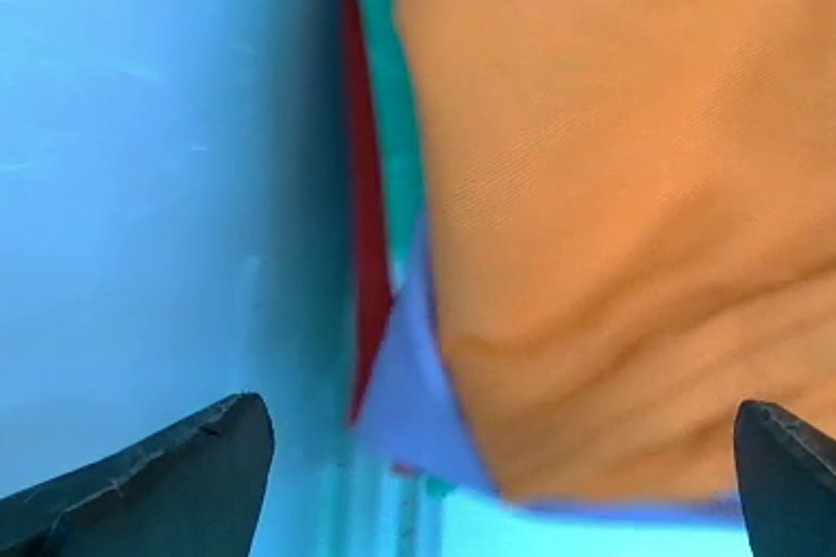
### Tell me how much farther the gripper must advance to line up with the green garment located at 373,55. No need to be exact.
Around 6 inches to go.

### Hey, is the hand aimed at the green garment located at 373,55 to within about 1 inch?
no

